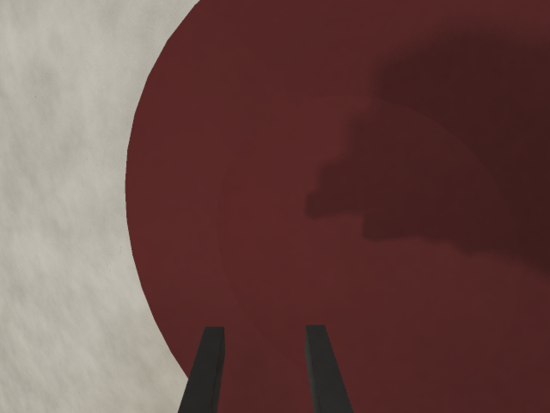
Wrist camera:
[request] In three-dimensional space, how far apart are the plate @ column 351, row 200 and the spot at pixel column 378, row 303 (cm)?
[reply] 5
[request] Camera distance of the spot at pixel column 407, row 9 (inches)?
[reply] 5
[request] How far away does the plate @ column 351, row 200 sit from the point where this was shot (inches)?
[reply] 7
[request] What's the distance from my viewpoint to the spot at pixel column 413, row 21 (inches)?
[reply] 5
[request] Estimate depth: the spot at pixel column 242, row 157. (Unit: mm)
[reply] 192
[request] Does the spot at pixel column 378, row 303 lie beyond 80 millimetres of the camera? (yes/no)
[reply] yes
